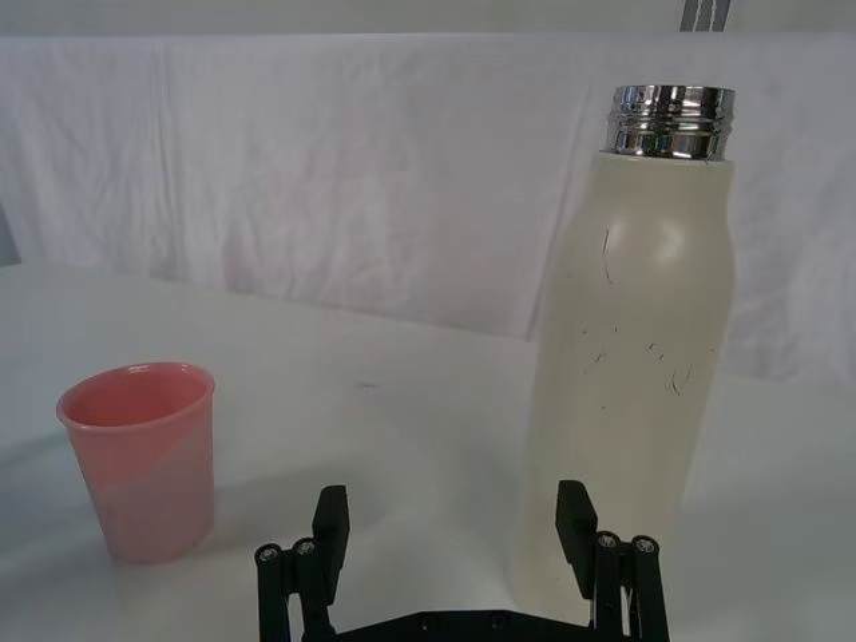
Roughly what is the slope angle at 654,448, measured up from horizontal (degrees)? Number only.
90
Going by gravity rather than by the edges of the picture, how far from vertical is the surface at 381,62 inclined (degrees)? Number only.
4
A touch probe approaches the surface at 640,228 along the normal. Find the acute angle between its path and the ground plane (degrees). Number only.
17
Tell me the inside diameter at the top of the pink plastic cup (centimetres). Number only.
5.9
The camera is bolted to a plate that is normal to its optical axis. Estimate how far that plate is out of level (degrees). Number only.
70
